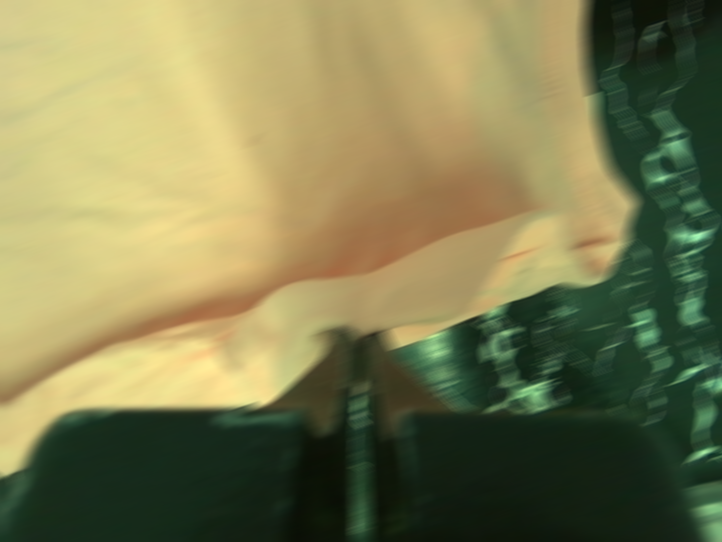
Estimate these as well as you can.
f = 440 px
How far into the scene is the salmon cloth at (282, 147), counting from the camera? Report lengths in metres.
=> 0.290 m.
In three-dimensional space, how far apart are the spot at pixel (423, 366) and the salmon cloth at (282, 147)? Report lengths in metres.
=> 0.187 m.
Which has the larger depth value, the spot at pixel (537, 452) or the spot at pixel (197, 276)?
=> The spot at pixel (197, 276).
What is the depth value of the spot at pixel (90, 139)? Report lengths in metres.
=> 0.295 m.
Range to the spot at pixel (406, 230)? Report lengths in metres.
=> 0.302 m.
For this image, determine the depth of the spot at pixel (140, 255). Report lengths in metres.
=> 0.316 m.
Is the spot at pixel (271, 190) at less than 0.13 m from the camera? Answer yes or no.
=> No.
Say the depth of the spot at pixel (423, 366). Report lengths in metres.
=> 0.335 m.
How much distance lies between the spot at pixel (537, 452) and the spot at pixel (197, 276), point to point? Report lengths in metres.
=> 0.315 m.
